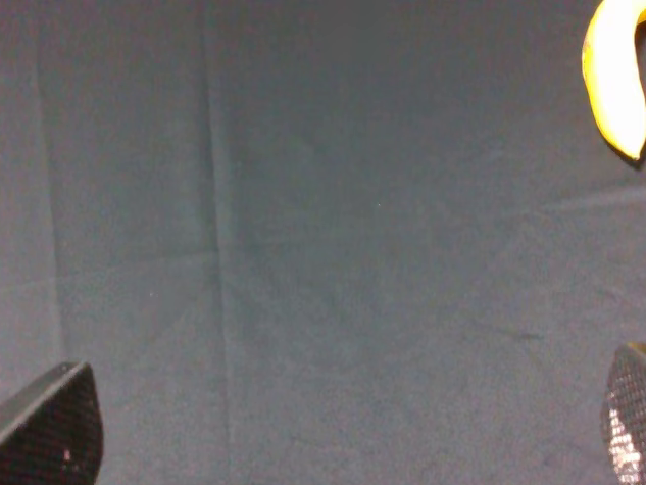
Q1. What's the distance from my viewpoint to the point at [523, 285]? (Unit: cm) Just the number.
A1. 38.5

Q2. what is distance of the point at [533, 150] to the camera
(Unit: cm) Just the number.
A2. 44.0

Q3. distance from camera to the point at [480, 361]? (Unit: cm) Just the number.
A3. 35.9

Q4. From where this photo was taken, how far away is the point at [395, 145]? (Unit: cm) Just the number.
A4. 44.2

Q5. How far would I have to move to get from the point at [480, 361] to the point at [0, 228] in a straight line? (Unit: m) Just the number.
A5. 0.312

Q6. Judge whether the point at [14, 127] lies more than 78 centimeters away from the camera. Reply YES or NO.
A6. NO

